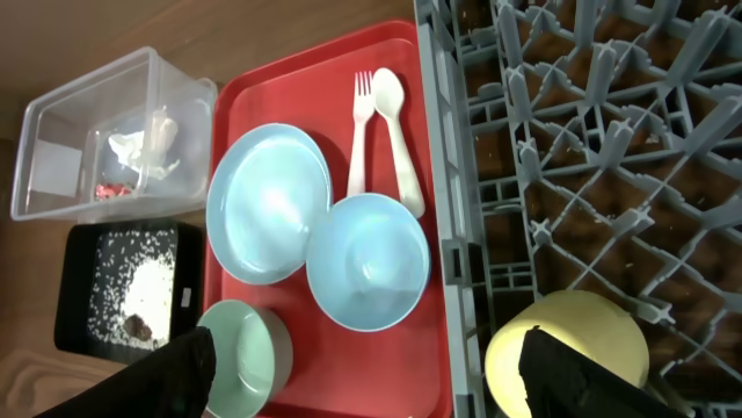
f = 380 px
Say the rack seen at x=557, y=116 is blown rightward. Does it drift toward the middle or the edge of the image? the edge
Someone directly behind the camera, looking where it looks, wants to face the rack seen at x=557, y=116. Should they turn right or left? right
